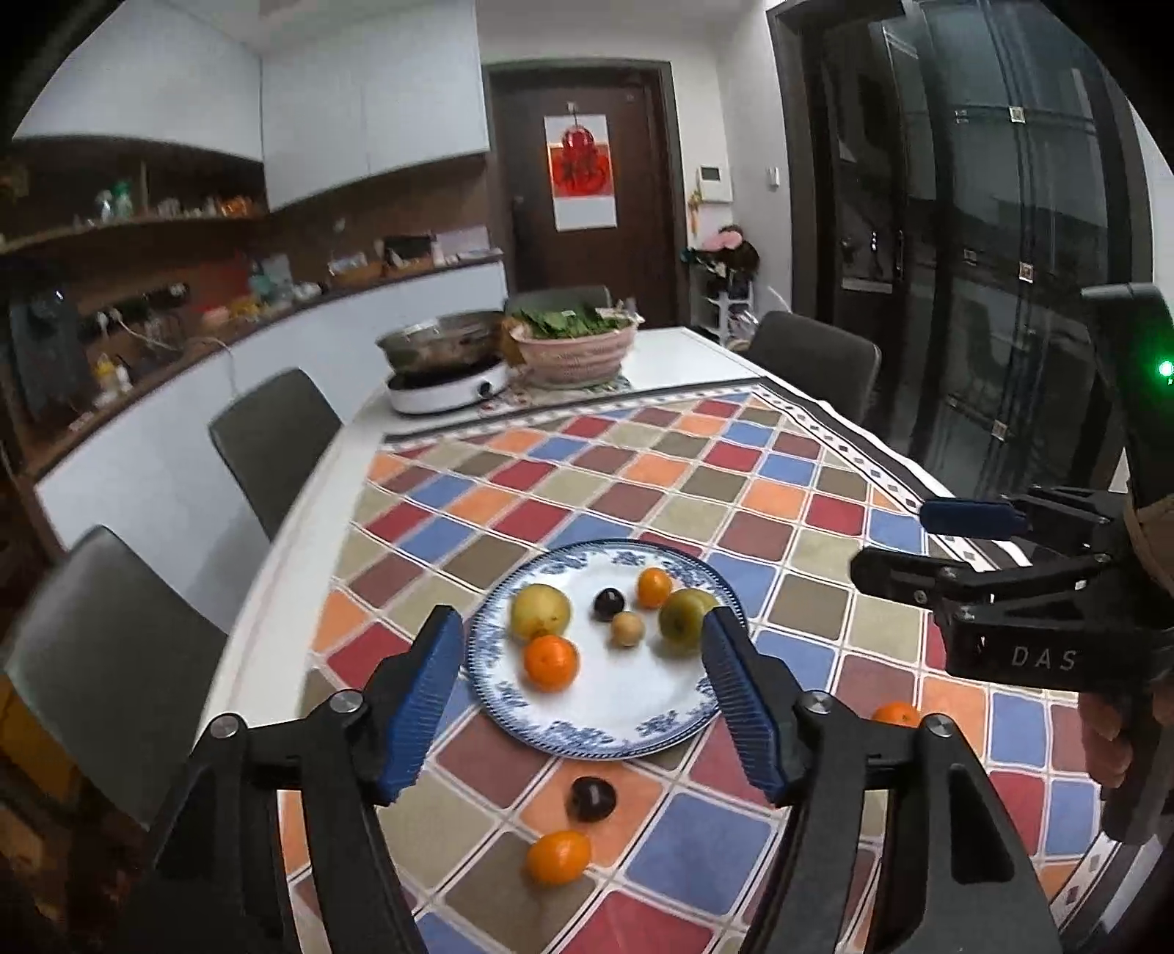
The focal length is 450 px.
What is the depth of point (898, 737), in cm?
6.7
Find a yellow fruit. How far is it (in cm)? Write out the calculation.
Position in the image: (540, 607)
Edge pixels: (511, 612), (571, 612)
Apparent size = 571 - 511 = 60 px
Physical size ≈ 4.5 cm
Distance = focal length · physical size / apparent size = 450 · 4.5 / 60 = 33.8 cm
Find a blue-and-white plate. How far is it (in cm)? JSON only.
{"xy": [629, 704], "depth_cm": 29.0}
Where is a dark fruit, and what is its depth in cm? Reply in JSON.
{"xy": [593, 796], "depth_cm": 21.8}
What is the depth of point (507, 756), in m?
0.265
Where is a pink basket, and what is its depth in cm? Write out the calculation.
Position in the image: (560, 362)
Edge pixels: (523, 357), (629, 349)
Apparent size = √((629 - 523)² + (357 - 349)²) = 106 px
Physical size ≈ 19.8 cm
Distance = focal length · physical size / apparent size = 450 · 19.8 / 106 = 84.1 cm
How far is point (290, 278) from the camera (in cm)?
169.4
